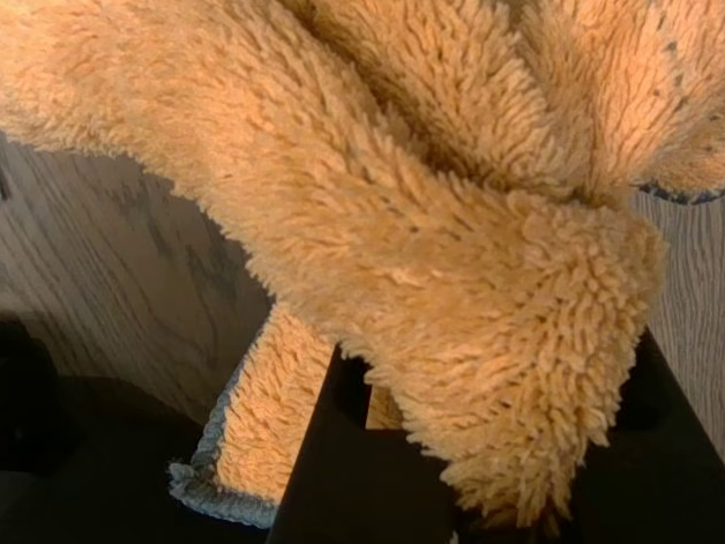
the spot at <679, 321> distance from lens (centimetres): 49.7
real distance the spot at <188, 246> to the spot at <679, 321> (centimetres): 33.5
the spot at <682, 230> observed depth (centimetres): 46.1
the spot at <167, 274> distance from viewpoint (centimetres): 51.0
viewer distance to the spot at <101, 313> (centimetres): 53.2
